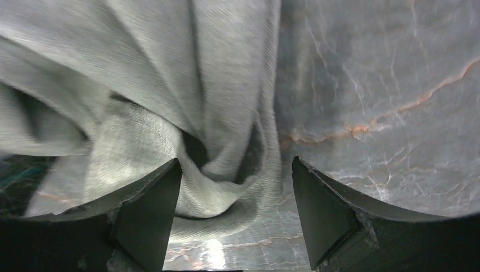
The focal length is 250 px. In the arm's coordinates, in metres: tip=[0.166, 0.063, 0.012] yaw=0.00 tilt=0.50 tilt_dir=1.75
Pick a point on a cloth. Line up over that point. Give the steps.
Cloth: at (134, 75)
Going straight down, the gripper lands at: (236, 163)
Offset right in the picture ≈ -0.056 m
Offset up in the picture ≈ 0.053 m
Picture right, in the arm's axes = (cos(yaw), sin(yaw)) = (cos(0.00), sin(0.00)) = (1.000, 0.000)
Picture up, in the arm's axes = (-sin(yaw), cos(yaw)) = (0.000, 1.000)
Move = offset right × picture right + offset up × picture up = -0.056 × (1.000, 0.000) + 0.053 × (0.000, 1.000) = (-0.056, 0.053) m
Goal = tip + move = (0.166, 0.063) + (-0.056, 0.053) = (0.110, 0.116) m
Distance to move = √((-0.056)² + 0.053²) = 0.077 m
Lined up before the move (within 0.02 m)? 0.077 ≥ 0.02, so no
